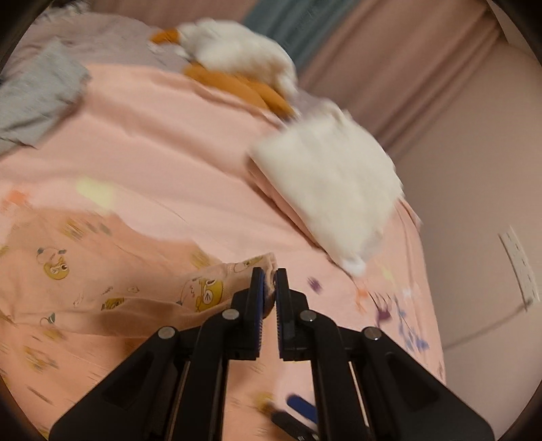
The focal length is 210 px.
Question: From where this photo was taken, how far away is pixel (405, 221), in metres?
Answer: 0.595

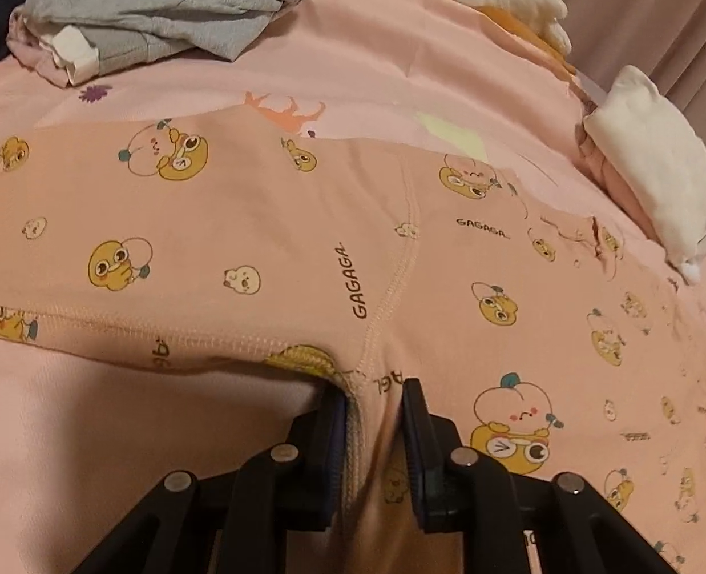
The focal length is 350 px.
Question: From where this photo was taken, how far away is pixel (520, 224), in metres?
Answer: 0.212

